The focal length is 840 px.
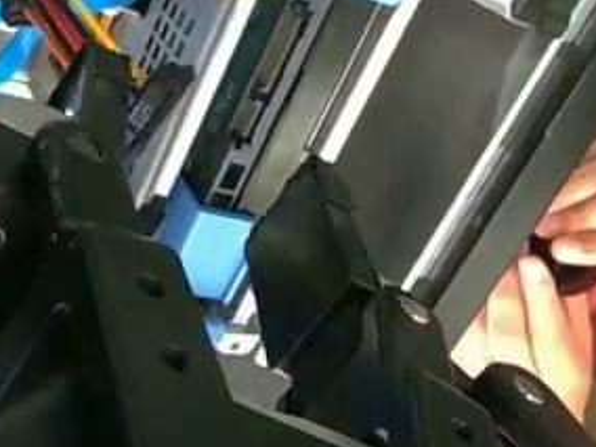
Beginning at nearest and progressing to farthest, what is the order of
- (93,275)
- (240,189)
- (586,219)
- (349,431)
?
(93,275) → (349,431) → (240,189) → (586,219)

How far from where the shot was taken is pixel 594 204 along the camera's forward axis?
47.9cm

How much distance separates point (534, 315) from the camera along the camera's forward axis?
0.498 m

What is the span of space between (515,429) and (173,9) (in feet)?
0.524

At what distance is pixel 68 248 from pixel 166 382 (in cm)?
2.4

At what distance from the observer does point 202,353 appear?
0.084 metres

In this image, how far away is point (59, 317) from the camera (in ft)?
0.295

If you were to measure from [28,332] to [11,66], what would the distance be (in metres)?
0.186

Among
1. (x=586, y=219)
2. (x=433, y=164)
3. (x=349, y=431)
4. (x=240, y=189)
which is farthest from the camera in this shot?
(x=586, y=219)

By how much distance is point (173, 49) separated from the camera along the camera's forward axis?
0.750 ft

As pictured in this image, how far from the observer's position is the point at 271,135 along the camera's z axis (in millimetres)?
217

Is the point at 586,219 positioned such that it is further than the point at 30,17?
Yes

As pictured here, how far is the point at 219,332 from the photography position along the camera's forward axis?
23.9cm

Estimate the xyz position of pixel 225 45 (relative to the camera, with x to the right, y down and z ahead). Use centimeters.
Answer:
(-1.8, -4.4, 20.5)

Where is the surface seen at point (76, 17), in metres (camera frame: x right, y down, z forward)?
(-0.047, -0.044, 0.170)

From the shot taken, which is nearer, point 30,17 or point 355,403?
point 355,403

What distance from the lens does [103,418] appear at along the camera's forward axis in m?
0.073

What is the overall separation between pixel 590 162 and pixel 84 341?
0.443 metres

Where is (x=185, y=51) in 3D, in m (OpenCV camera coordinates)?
(-0.030, -0.046, 0.222)

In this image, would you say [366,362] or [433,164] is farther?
[433,164]

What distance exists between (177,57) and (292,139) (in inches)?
1.52

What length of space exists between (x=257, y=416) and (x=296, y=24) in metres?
0.136

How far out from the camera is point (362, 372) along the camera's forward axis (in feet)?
0.365
